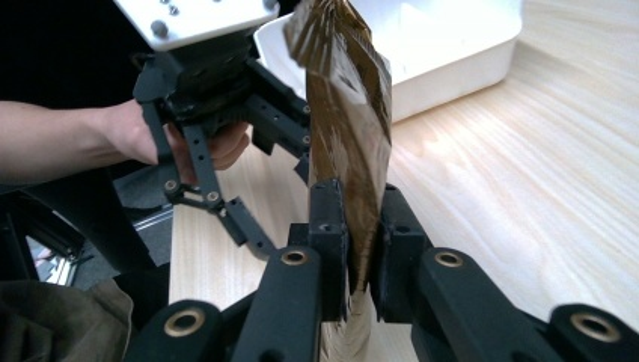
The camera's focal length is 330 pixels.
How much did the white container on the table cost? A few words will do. Can't tell from the photo.
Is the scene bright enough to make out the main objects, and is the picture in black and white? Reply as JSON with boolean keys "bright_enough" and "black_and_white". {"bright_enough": true, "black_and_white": false}
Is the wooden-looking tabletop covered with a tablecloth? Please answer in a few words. No, it's bare.
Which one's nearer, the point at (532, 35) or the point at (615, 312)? The nearer one is the point at (615, 312).
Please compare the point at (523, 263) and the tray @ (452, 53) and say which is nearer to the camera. It looks like the point at (523, 263) is nearer.
